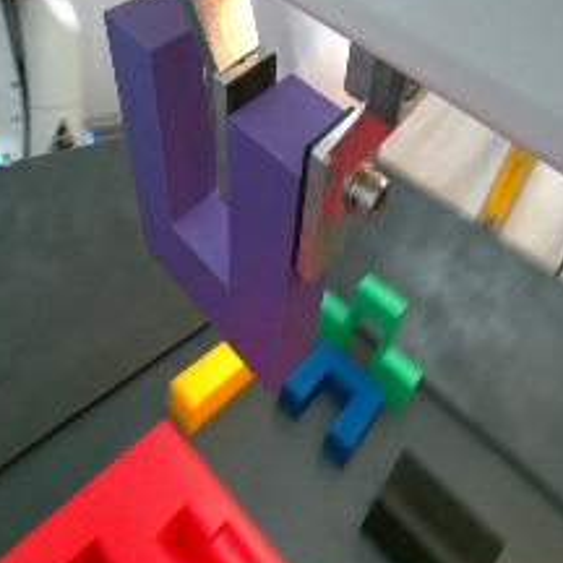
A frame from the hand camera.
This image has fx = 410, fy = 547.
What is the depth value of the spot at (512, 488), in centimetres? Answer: 53.5 centimetres.
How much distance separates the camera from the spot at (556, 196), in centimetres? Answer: 65.7 centimetres.
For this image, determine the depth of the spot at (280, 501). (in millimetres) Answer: 428 millimetres.
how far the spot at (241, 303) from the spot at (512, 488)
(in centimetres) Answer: 51.5 centimetres.
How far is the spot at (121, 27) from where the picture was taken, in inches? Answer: 5.9 inches.
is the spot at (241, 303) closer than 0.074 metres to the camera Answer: No.
